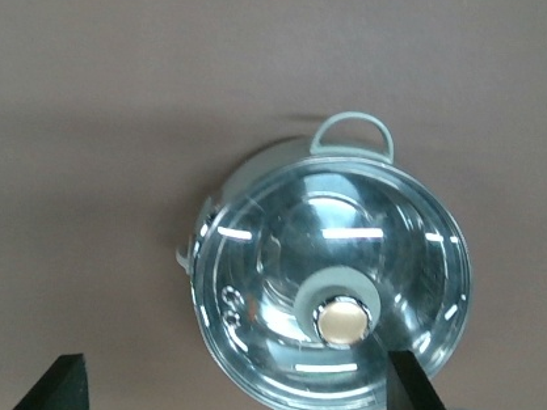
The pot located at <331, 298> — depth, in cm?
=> About 39.7 cm from the camera.
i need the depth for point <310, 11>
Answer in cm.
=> That's 51.4 cm.
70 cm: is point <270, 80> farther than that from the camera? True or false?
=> false
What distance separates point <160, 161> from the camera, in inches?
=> Looks like 21.5 in.
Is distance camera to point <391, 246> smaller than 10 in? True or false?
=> false
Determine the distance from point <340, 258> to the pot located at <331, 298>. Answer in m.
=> The distance is about 0.138 m.
